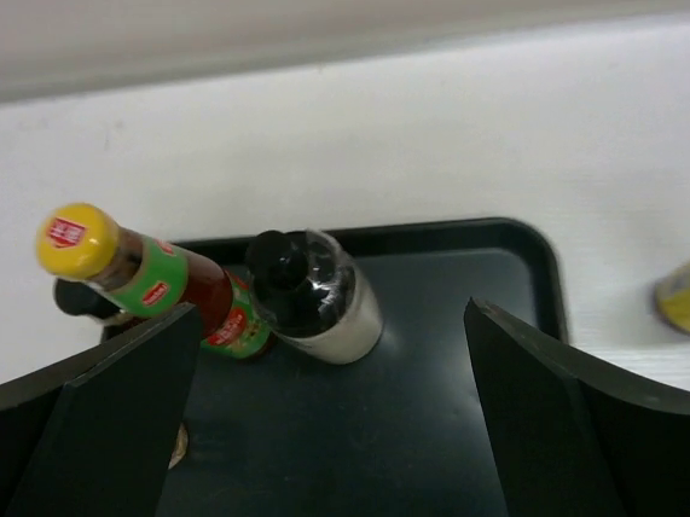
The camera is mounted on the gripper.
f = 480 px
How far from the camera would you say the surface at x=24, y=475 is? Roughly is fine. about 3 inches
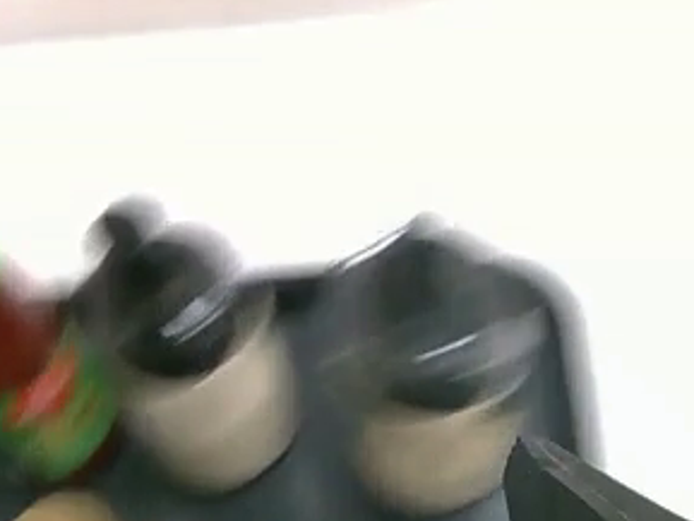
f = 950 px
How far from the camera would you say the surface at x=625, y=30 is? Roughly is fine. about 21 inches
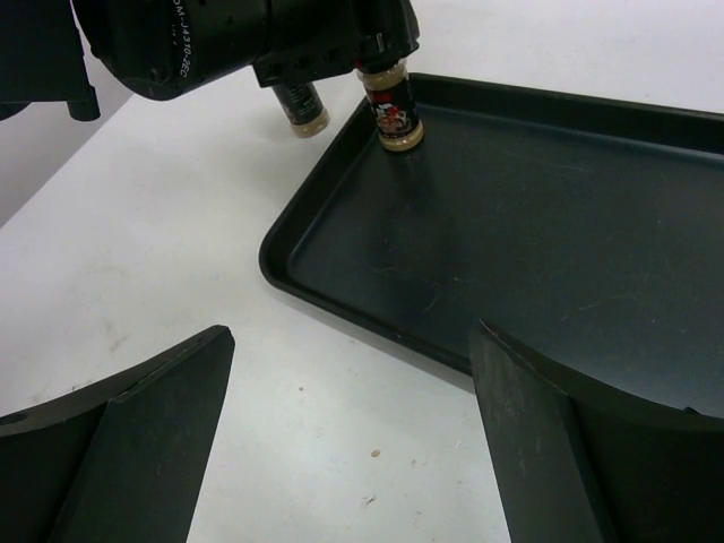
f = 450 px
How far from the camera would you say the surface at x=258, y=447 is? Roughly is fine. about 12 inches
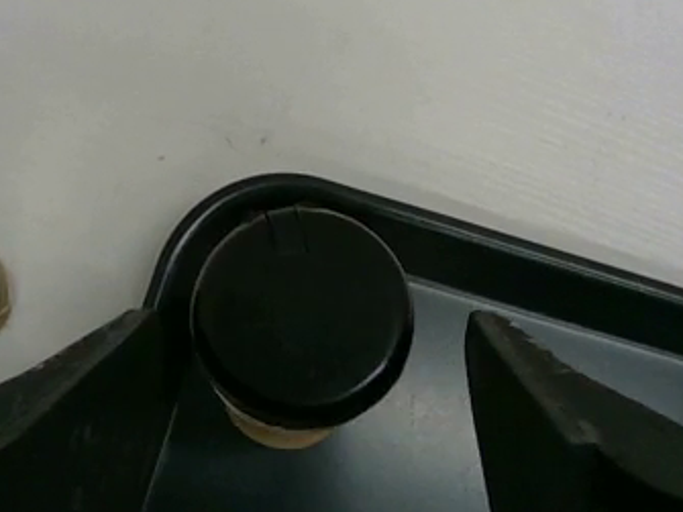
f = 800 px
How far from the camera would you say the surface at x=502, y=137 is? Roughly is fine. about 11 inches
